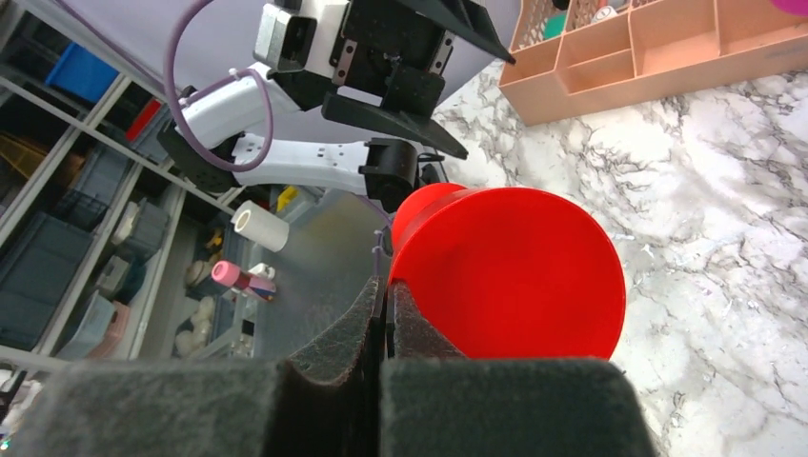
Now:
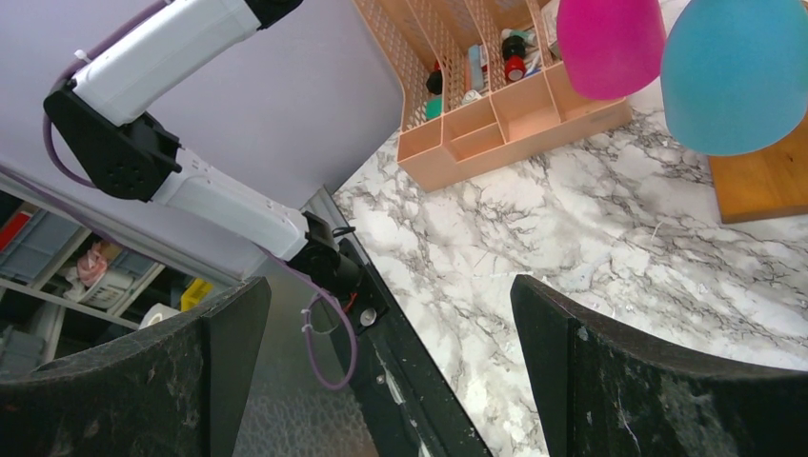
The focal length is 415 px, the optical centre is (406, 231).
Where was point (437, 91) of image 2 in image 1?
[563, 6]
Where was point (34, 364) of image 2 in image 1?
[161, 234]
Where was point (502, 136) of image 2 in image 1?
[634, 67]
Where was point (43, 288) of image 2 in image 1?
[170, 169]
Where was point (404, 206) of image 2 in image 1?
[498, 138]
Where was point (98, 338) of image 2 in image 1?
[210, 221]
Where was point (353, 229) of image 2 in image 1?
[441, 158]
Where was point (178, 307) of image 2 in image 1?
[274, 206]
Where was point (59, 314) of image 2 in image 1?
[181, 195]
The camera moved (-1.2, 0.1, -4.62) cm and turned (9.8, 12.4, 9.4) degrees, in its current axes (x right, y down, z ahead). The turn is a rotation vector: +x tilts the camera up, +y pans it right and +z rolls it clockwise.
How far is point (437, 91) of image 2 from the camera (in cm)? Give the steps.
Same point in image 1: (563, 6)
Lens distortion: small
With the camera's turn undone = (563, 6) rotated by (-9.8, -12.4, -9.4) degrees = (431, 86)
Disparity in x = 431 − 437 = -6 px, too small to triangulate
Estimated depth ≈ 80.5 cm
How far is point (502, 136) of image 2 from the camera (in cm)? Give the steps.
Same point in image 1: (634, 67)
Lens distortion: small
With the camera's turn undone = (634, 67) rotated by (-9.8, -12.4, -9.4) degrees = (500, 131)
Disparity in y = 131 − 136 = -5 px, too small to triangulate
Estimated depth ≈ 60.8 cm
